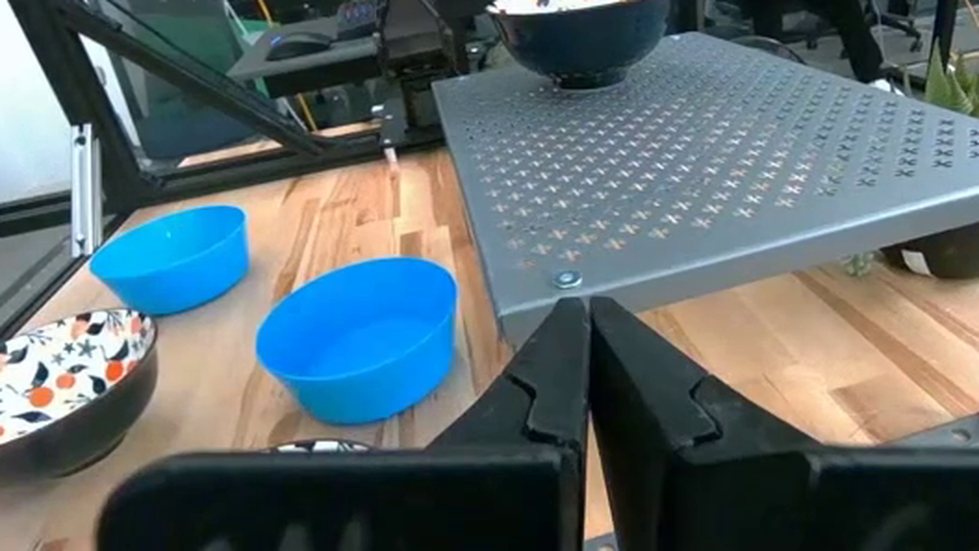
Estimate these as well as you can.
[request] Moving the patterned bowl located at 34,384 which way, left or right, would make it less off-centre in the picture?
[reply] right
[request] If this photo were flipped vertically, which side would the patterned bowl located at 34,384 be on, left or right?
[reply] left
